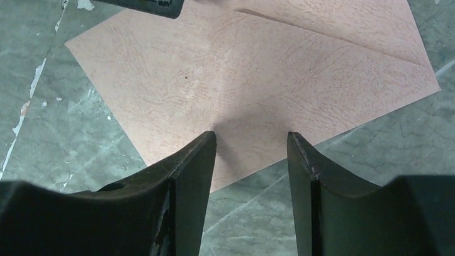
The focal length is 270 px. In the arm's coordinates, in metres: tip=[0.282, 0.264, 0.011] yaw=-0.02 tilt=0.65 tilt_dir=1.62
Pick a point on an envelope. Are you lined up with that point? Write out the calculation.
Envelope: at (287, 54)
Going straight down, the gripper lands at: (251, 136)
Offset right in the image ≈ 0.019 m
Offset up in the image ≈ 0.045 m
Image right, in the arm's axes = (cos(yaw), sin(yaw)) = (cos(-0.02), sin(-0.02)) = (1.000, -0.020)
Image up, in the arm's axes = (-sin(yaw), cos(yaw)) = (0.020, 1.000)
Move = offset right × image right + offset up × image up = 0.019 × (1.000, -0.020) + 0.045 × (0.020, 1.000) = (0.020, 0.045) m
Goal = tip + move = (0.282, 0.264) + (0.020, 0.045) = (0.302, 0.309) m
Distance to move = √(0.020² + 0.045²) = 0.049 m
Lined up (within 0.02 m)? 0.049 ≥ 0.02, so no
